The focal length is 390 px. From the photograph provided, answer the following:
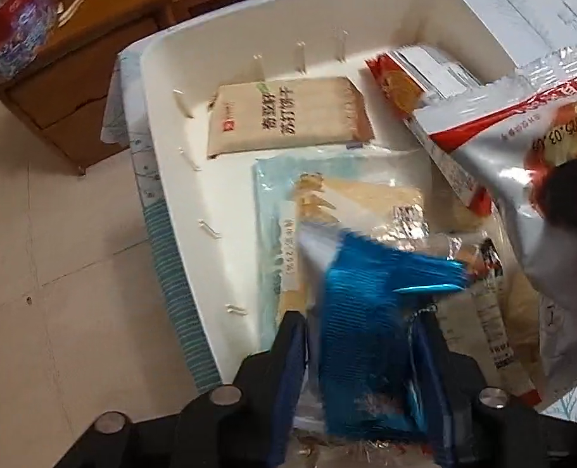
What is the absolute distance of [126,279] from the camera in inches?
38.30

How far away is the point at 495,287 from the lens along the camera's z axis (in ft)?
0.655

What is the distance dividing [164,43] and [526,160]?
25.0 cm

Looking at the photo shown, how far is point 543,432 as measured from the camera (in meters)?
0.056

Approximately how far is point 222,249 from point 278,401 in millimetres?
211

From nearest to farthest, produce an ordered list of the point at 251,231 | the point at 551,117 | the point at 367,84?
the point at 551,117 < the point at 251,231 < the point at 367,84

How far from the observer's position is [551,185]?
0.291 ft

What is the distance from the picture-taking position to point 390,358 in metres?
0.101

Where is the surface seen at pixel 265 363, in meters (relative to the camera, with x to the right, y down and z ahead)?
(-0.006, 0.030, 0.087)

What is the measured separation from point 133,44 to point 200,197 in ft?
0.705

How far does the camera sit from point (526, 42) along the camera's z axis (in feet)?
1.067

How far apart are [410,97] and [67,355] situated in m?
1.065

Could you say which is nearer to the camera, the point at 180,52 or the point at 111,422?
the point at 111,422

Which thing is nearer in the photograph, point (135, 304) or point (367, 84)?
point (367, 84)

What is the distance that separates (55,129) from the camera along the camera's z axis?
870 millimetres

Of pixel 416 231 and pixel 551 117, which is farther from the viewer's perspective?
pixel 416 231

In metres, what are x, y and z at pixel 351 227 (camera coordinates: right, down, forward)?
(0.040, -0.004, 0.247)

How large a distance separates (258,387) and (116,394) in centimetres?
99.5

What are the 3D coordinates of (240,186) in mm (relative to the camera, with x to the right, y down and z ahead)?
(-37, -36, 297)

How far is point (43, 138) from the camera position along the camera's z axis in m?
0.878

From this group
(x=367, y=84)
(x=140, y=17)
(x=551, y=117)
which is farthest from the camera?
(x=140, y=17)

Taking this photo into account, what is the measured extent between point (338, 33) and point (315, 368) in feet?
0.930

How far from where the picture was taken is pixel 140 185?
0.307m
